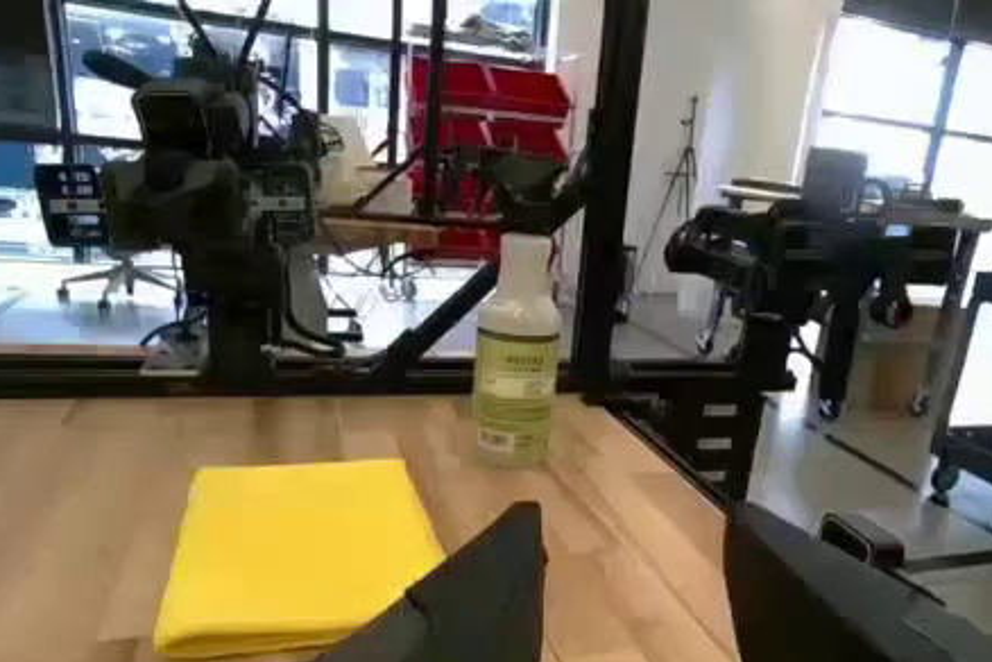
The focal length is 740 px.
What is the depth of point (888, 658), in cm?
6.3
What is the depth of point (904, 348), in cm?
305.5
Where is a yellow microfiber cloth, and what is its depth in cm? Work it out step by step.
Location: (309, 542)
Edges: (172, 563), (441, 552)
Apparent size = √((441 - 172)² + (563 - 552)²) = 269 px
Real size ≈ 15.2 cm
Distance from the camera = focal length × real size / apparent size = 740 × 15.2 / 269 = 41.8 cm
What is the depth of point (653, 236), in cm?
426.2
